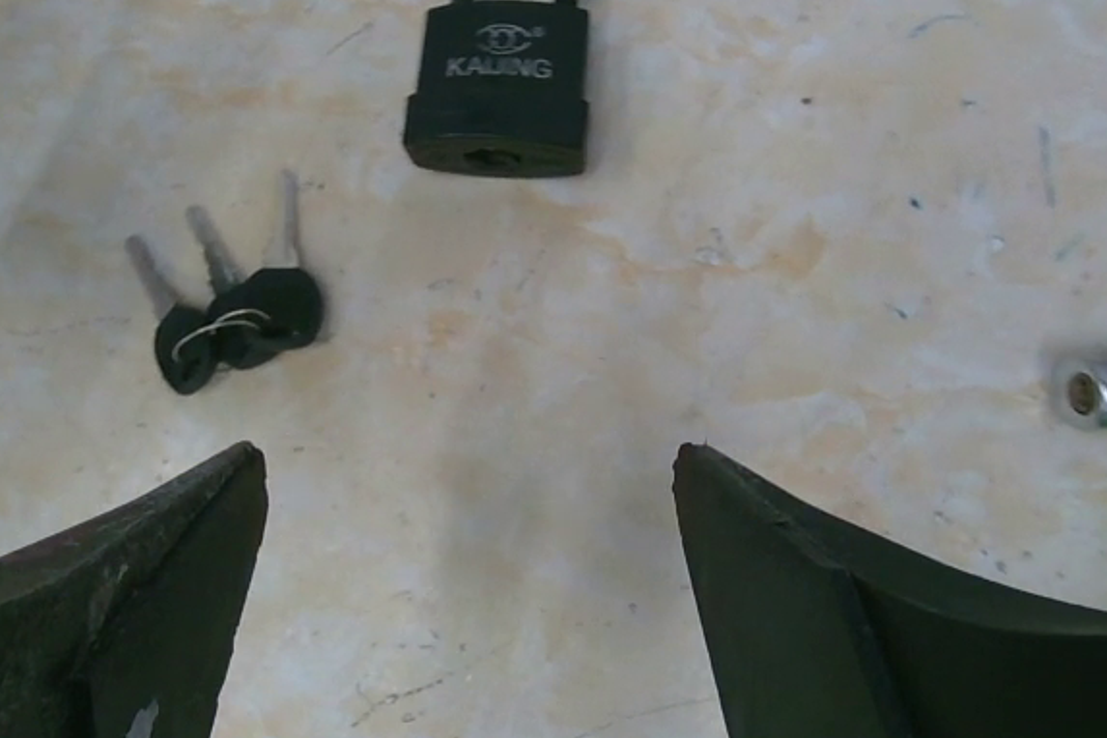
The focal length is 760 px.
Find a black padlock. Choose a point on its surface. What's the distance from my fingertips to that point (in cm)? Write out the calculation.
Where the fingertips would meet: at (475, 459), depth: about 14.9 cm
Black padlock: at (497, 109), depth: about 22.4 cm
Ahead = object depth - fingertip depth = 22.4 - 14.9 = 7.5 cm
Right of the fingertips: about 0.5 cm
Down from the fingertips: about -9.3 cm
Straight-line distance = sqrt(ahead^2 + right^2 + down^2) = sqrt(7.5^2 + 0.5^2 + (-9.3)^2) = 12.0 cm
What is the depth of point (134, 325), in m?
0.27
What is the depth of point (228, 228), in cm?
26.4
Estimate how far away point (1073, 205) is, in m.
0.22
